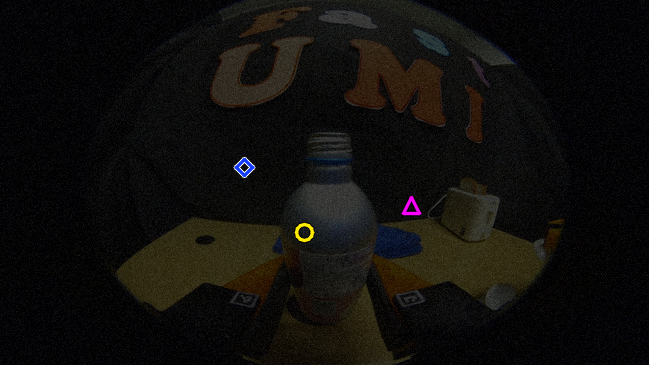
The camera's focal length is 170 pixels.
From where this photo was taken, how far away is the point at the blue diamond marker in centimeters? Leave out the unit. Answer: 35.9
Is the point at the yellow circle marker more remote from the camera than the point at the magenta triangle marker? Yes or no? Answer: No
